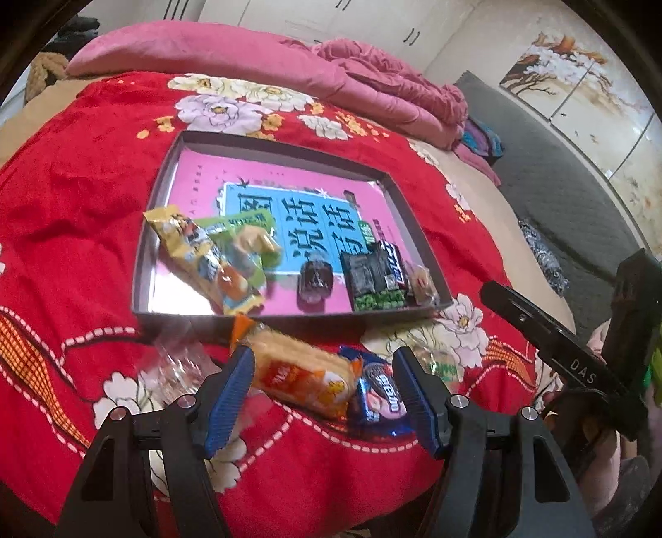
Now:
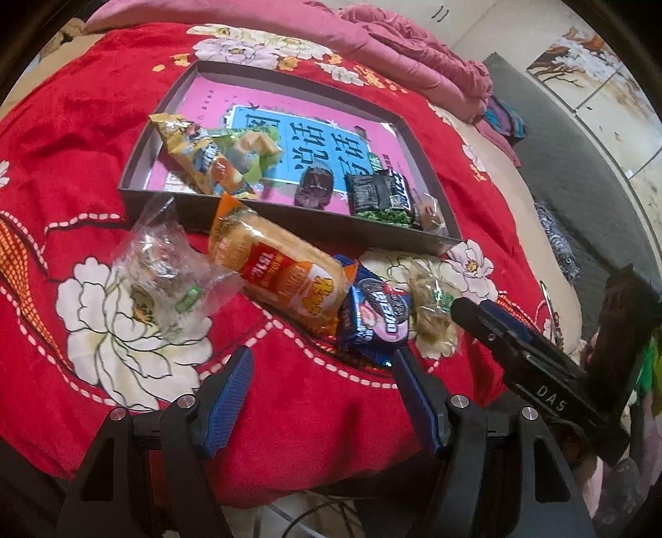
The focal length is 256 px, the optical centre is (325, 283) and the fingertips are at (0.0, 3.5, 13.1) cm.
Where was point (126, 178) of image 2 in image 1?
[136, 294]
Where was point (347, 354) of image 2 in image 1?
[359, 433]
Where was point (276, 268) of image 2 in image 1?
[293, 378]
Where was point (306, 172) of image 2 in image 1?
[306, 266]
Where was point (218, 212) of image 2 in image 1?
[234, 331]
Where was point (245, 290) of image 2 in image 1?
[266, 393]
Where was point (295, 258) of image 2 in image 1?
[309, 369]
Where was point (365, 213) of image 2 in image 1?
[363, 298]
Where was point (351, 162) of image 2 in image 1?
[344, 237]
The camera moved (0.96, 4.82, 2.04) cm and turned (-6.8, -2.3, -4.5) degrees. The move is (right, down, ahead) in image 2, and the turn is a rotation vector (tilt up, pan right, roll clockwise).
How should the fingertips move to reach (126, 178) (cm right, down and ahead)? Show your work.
Same point in image 1: (136, 294)
Lens distortion: too large to triangulate
Depth by eye ~ 11.4 cm
Right of the camera ~ -12.5 cm
Down from the camera ~ -6.6 cm
Offset = (right, down, depth) - fingertips = (-12.5, -6.6, 11.4) - (0.0, 3.5, 13.1) = (-12.5, -10.1, -1.7) cm
Would closing now pinch that exact spot? no
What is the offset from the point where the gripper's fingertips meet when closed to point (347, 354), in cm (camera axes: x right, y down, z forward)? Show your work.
Same point in image 1: (359, 433)
Lens distortion: too large to triangulate
Depth by eye ~ 16.7 cm
Right of the camera = (x - centre x) * depth / focal length = (347 - 325) * 16.7 / 256 = 1.4 cm
Down from the camera = (y - centre y) * depth / focal length = (354 - 283) * 16.7 / 256 = 4.6 cm
Offset = (right, down, depth) - fingertips = (1.4, 4.6, 16.7) - (0.0, 3.5, 13.1) = (1.4, 1.1, 3.6) cm
Would closing now pinch that exact spot? no
